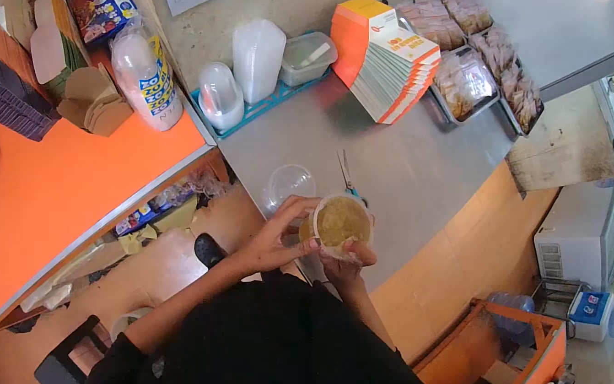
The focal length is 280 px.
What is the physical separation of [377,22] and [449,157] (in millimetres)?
414

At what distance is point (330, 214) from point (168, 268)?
45.64 inches

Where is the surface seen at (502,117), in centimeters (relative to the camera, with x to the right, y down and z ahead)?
(72.3, -26.1, 81.7)

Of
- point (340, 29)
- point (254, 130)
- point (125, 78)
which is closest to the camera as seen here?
point (125, 78)

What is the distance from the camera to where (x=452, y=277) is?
5.094 ft

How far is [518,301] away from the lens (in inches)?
56.59

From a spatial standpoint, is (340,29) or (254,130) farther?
(254,130)

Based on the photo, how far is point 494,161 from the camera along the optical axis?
2.538ft

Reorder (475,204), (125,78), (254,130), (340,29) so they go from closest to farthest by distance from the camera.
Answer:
(125,78) → (340,29) → (254,130) → (475,204)

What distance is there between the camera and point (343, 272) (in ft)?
1.327

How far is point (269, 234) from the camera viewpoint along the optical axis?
1.262 feet

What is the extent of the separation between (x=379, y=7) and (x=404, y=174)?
0.407m

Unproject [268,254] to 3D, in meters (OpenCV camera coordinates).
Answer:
(-0.051, 0.085, 0.373)

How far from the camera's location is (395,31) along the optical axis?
20.46 inches

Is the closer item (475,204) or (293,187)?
(293,187)

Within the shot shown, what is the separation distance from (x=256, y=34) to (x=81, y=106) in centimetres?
41.9

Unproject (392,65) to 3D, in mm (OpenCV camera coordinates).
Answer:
(178, -250, 505)

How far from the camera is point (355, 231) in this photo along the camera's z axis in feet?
1.235

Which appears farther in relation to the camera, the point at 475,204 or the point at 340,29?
the point at 475,204

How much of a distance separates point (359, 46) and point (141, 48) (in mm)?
435

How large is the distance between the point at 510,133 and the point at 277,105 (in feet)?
2.833

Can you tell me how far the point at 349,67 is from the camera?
63.2cm

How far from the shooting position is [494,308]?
1.472 meters
